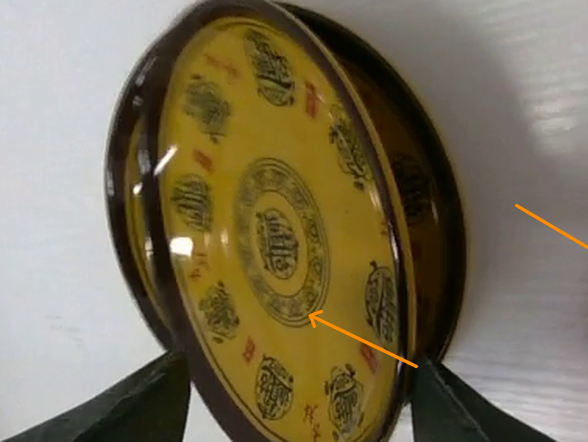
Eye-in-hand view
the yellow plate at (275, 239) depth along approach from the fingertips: 0.06m
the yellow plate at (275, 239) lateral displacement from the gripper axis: 0.01m left
